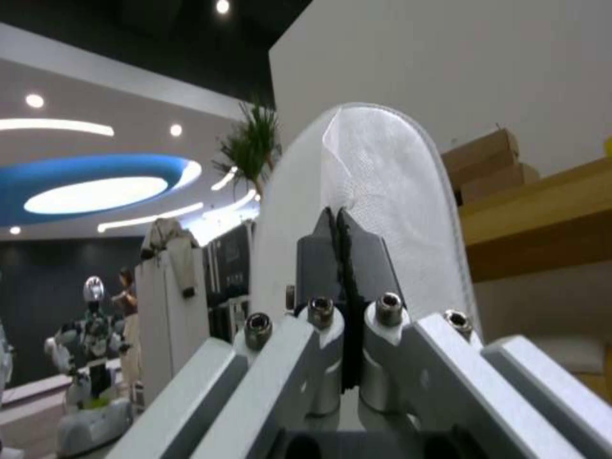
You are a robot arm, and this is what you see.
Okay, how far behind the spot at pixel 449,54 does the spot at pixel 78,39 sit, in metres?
around 1.88m
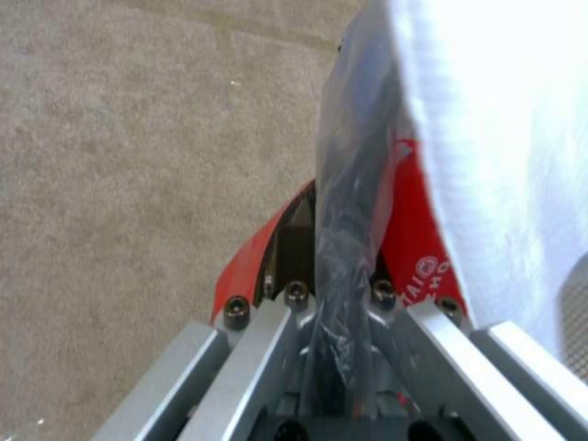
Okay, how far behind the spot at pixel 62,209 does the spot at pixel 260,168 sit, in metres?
around 0.18m
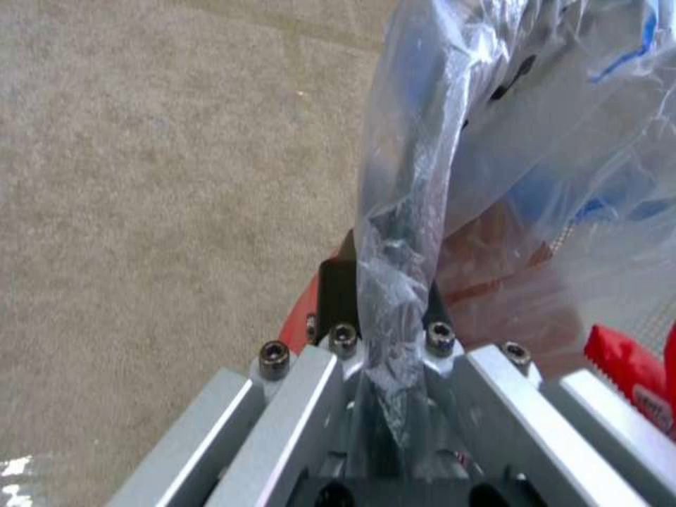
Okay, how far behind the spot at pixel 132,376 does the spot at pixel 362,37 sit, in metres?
around 0.45m
